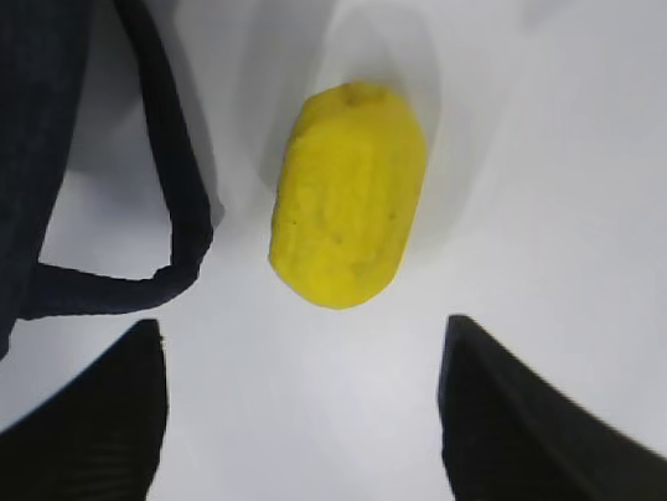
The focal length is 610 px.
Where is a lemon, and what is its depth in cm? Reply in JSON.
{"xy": [357, 154], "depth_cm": 17.3}
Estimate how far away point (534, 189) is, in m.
0.199
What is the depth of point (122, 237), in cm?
25.8
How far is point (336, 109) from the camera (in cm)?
18.1
